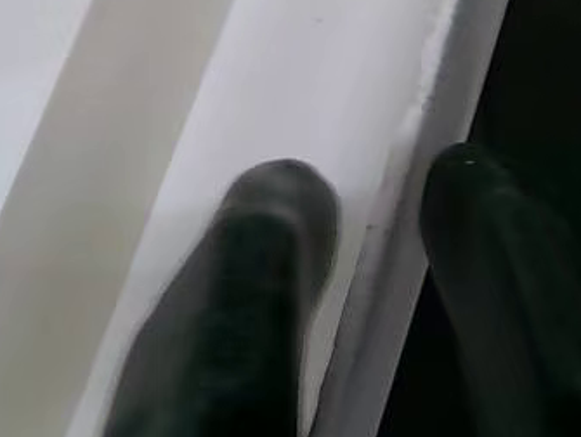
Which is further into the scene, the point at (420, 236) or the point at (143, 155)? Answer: The farther one is the point at (143, 155).
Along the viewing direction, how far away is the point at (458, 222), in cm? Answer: 8.2 centimeters.
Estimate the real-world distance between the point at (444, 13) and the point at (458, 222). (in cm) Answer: Estimated: 4.6 centimeters.
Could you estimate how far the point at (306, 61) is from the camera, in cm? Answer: 16.2 centimeters, roughly.
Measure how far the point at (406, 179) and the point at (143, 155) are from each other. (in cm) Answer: Somewhere around 8.1 centimeters.
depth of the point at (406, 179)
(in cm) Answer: Estimated at 10.2 centimeters.
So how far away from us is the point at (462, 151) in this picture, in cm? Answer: It's about 10.3 centimeters away.
